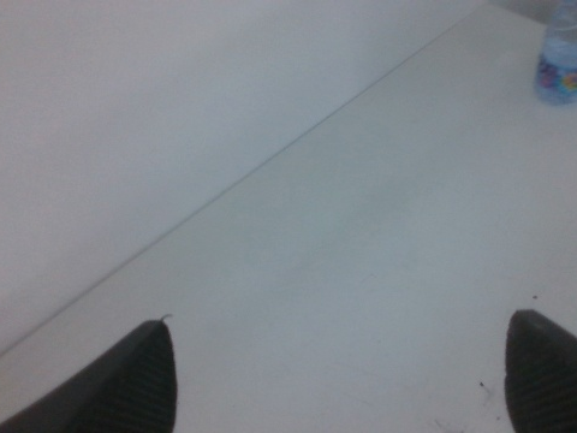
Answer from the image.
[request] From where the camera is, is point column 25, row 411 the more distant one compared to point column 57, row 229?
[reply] no
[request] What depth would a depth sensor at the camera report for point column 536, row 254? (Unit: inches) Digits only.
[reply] 20.7
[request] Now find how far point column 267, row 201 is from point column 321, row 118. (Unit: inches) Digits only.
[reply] 5.3
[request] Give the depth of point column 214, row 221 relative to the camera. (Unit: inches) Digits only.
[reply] 25.5
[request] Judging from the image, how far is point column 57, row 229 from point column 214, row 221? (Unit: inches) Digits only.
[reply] 6.8
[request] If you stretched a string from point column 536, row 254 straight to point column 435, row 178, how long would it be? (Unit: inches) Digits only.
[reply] 5.6
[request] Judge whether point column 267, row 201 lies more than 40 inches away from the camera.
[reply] no
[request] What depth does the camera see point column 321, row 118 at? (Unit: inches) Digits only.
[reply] 27.3
